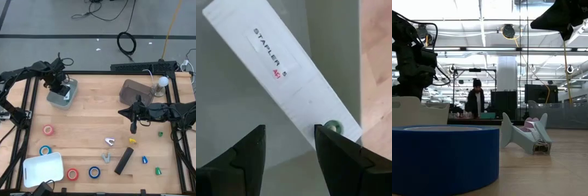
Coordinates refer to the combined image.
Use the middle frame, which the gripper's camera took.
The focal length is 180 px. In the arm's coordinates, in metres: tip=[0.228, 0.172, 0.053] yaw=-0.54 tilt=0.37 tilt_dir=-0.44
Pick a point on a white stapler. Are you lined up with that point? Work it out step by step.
White stapler: pixel (282, 71)
Going straight down, the gripper lands at: (262, 102)
Gap right in the image ≈ -0.002 m
Gap up in the image ≈ 0.036 m
Image right, in the arm's axes = (cos(yaw), sin(yaw)) = (cos(-0.54), sin(-0.54)) = (0.858, -0.514)
Image up, in the arm's axes = (-sin(yaw), cos(yaw)) = (0.514, 0.858)
Move = gap right · image right + gap up · image up = -0.002 · (0.858, -0.514) + 0.036 · (0.514, 0.858) = (0.017, 0.032) m
New position = tip + move = (0.228, 0.172) + (0.017, 0.032) = (0.245, 0.204) m
Length of the move = √(0.017² + 0.032²) = 0.036 m
Lined up (within 0.02 m)? 0.036 ≥ 0.02, so no
